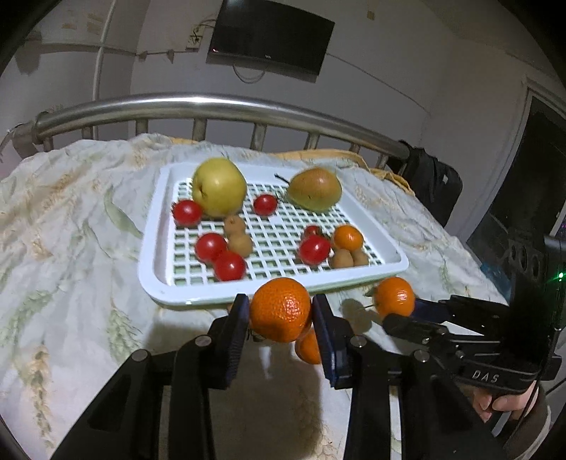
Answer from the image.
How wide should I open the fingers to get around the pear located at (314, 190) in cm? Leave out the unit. 8.1
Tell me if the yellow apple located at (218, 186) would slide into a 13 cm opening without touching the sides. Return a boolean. true
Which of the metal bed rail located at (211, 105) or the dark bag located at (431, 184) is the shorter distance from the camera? metal bed rail
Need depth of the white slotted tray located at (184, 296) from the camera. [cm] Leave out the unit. 14.6
